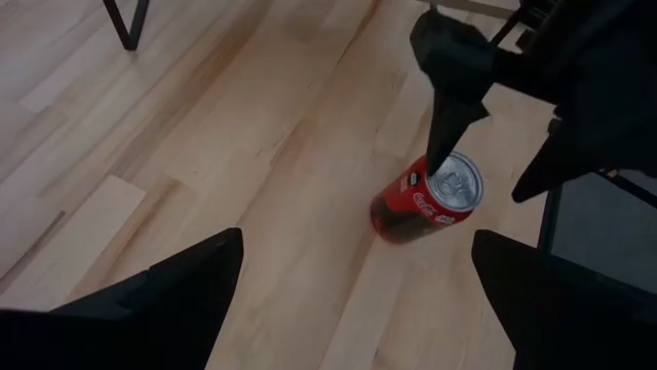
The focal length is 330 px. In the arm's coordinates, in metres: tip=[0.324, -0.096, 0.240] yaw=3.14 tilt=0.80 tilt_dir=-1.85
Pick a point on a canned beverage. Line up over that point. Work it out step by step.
Canned beverage: at (423, 204)
Where the gripper would land: (275, 304)
Offset right in the image ~ 0.103 m
Offset up in the image ~ 0.071 m
Image right, in the arm's axes = (cos(yaw), sin(yaw)) = (cos(3.14), sin(3.14)) = (-1.000, 0.002)
Image up, in the arm's axes = (-sin(yaw), cos(yaw)) = (-0.002, -1.000)
Move = offset right * image right + offset up * image up = 0.103 * (-1.000, 0.002) + 0.071 * (-0.002, -1.000) = (-0.103, -0.071) m
New position = tip + move = (0.324, -0.096) + (-0.103, -0.071) = (0.221, -0.167) m
Length of the move = sqrt((-0.103)**2 + (-0.071)**2) = 0.125 m
Already lined up (within 0.02 m)? 0.125 >= 0.02, so no
